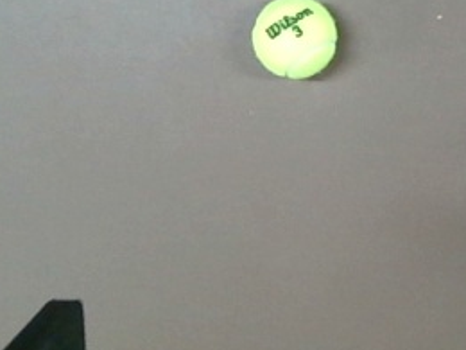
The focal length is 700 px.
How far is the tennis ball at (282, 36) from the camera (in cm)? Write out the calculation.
Real span ≈ 6.6 cm
Edge pixels: (253, 36), (336, 36)
Span in the image = 336 − 253 = 83 px
Distance = focal length × real span ÷ span in the image = 700 × 6.6 ÷ 83 = 55.7 cm
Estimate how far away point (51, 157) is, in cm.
63.2
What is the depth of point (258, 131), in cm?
61.6
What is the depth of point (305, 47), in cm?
55.2
